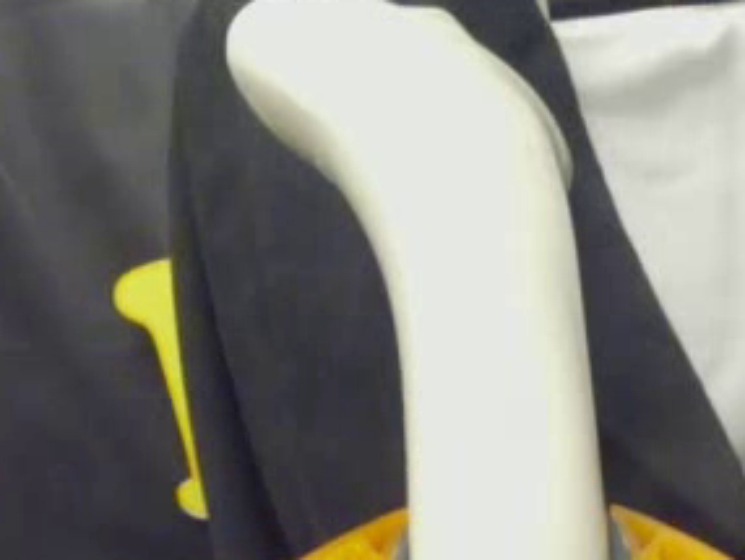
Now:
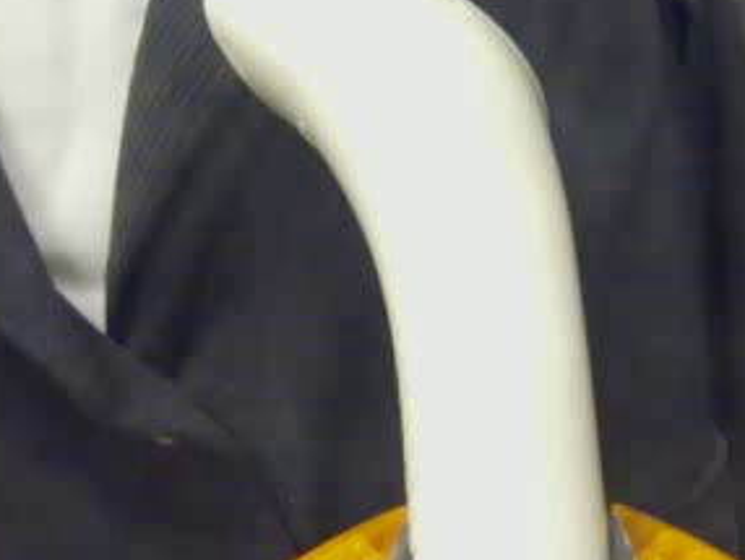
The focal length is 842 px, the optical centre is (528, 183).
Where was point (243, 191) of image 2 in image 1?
out of view
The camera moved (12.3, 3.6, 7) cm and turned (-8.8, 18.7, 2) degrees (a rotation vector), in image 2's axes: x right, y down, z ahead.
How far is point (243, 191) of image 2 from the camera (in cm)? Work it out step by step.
Same point in image 1: out of view, so can't triangulate
Depth ≈ 24.1 cm
